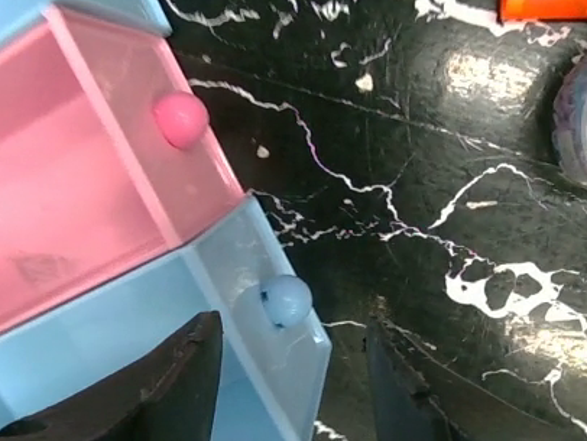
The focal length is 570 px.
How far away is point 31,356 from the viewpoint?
26.8cm

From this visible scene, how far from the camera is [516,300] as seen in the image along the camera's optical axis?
22.3 cm

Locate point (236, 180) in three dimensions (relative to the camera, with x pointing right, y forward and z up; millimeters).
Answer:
(-24, 236, 17)

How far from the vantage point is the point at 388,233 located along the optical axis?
0.749 feet

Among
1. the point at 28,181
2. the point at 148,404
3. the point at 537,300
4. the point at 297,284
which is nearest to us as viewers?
the point at 148,404

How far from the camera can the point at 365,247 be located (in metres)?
0.231

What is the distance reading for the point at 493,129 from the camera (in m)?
0.214

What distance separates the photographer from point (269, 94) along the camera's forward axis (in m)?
0.228

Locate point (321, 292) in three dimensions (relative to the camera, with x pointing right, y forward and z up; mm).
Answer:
(12, 238, -31)

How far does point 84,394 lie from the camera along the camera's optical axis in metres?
0.090

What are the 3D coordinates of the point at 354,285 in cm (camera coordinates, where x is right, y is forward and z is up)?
(2.6, 23.5, -2.7)

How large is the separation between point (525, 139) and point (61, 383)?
234 millimetres

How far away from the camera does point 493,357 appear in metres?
0.229

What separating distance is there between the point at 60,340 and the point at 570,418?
0.754 ft

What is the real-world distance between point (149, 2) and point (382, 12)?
9.0 cm

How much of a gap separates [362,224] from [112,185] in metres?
0.106

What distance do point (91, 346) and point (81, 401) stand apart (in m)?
0.189

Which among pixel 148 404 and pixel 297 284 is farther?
pixel 297 284

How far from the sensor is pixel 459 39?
0.210 m

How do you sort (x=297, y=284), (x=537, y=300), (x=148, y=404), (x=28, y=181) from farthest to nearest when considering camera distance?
(x=28, y=181), (x=537, y=300), (x=297, y=284), (x=148, y=404)

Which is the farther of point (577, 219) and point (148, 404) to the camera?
point (577, 219)

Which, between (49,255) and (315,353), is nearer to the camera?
(315,353)
